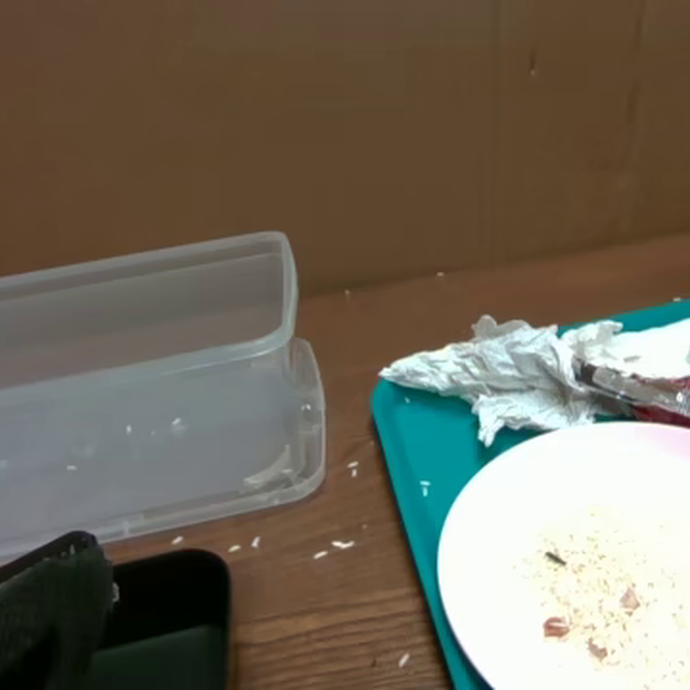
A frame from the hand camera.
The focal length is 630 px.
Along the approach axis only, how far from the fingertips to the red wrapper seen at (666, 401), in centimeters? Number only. 22.5
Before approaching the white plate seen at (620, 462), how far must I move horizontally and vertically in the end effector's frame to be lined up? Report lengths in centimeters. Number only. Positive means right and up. +11.4, -12.8
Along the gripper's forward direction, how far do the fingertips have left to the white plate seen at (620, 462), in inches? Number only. 7.8
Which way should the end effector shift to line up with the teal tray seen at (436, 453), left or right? right
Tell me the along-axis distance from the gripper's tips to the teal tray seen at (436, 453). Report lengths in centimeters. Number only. 24.0
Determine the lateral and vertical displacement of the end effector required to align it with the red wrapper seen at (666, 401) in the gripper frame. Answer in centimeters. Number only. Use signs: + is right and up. +14.3, -10.6
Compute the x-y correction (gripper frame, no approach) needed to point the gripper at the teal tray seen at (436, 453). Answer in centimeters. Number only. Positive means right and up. +1.8, -15.2
